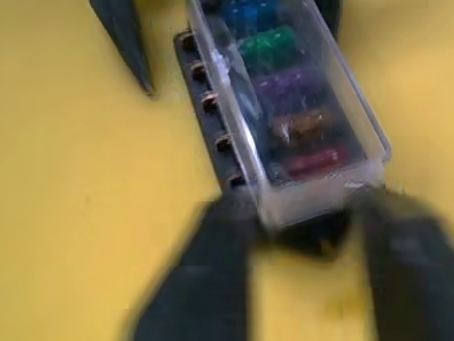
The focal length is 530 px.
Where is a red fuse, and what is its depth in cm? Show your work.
Pixel: (315, 164)
Endpoints: (287, 170), (348, 155)
Size in pixels = √((348 - 287)² + (170 - 155)²) = 63 px
Actual size ≈ 2.1 cm
Distance from the camera = focal length × actual size / size in pixels = 530 × 2.1 / 63 = 17.7 cm
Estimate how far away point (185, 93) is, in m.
0.21
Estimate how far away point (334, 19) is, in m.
0.20
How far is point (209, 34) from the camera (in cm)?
19.2
